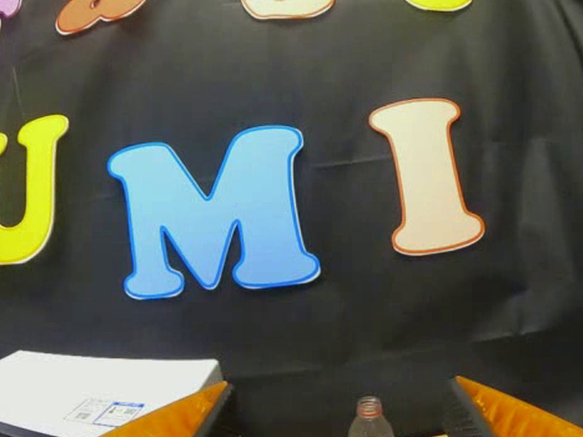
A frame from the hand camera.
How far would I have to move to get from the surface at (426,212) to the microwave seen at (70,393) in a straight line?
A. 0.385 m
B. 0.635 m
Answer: B
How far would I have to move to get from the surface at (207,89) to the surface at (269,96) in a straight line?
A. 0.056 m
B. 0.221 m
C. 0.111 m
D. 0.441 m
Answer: C
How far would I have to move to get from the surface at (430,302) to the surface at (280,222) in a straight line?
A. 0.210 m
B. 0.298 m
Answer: B
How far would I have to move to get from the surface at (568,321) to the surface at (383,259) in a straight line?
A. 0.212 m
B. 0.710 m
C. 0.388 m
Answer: C
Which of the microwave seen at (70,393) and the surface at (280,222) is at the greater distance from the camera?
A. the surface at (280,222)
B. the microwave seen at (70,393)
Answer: A
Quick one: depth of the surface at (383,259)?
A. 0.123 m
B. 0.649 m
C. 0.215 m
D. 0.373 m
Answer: B
